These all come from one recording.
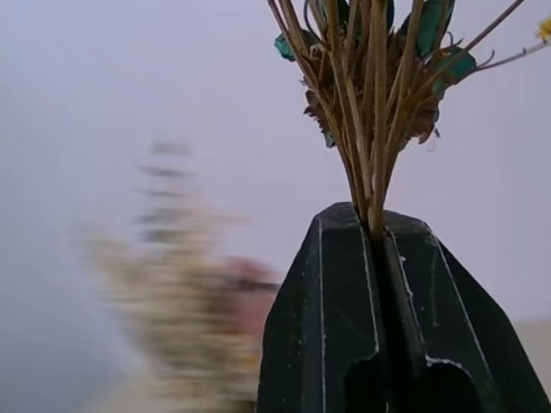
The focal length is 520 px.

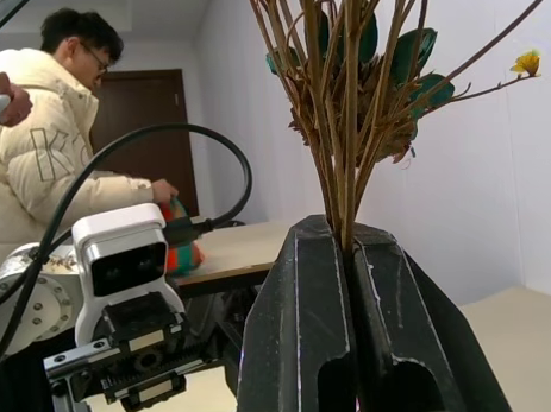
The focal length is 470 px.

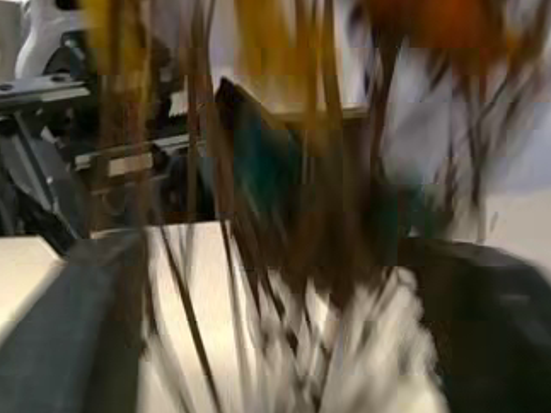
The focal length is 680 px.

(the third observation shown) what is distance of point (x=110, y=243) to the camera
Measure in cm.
8.4
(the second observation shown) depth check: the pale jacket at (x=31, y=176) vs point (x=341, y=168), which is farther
pale jacket at (x=31, y=176)
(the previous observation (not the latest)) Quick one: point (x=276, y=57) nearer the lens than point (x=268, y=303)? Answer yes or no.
No.
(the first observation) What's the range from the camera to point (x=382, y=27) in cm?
8.5
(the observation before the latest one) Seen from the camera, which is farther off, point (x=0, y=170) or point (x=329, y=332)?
point (x=0, y=170)
